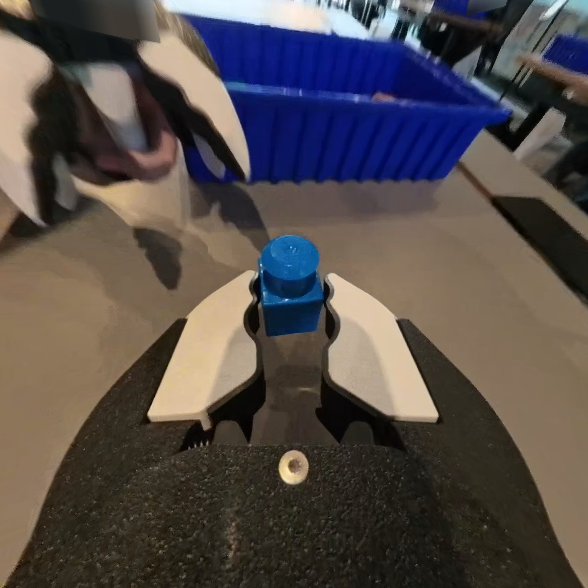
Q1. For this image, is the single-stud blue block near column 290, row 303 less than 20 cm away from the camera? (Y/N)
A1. Y

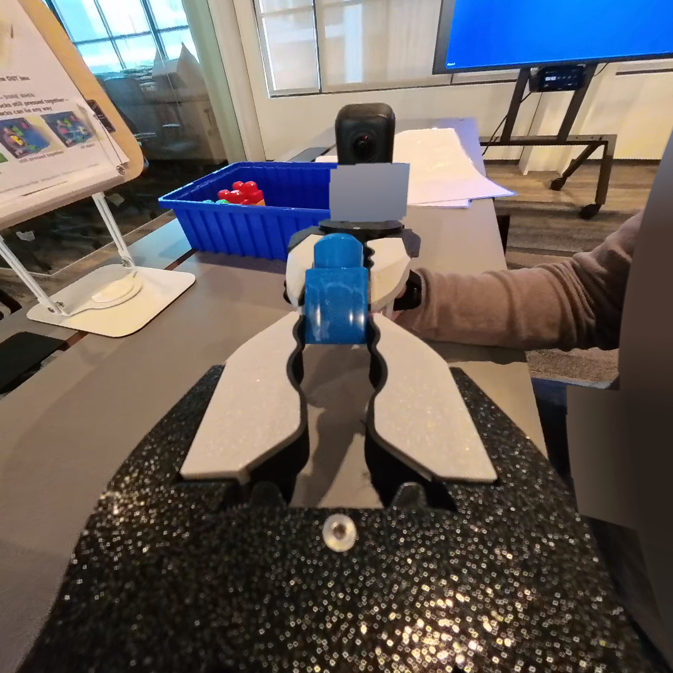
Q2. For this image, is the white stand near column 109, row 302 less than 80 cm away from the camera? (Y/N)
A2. Y

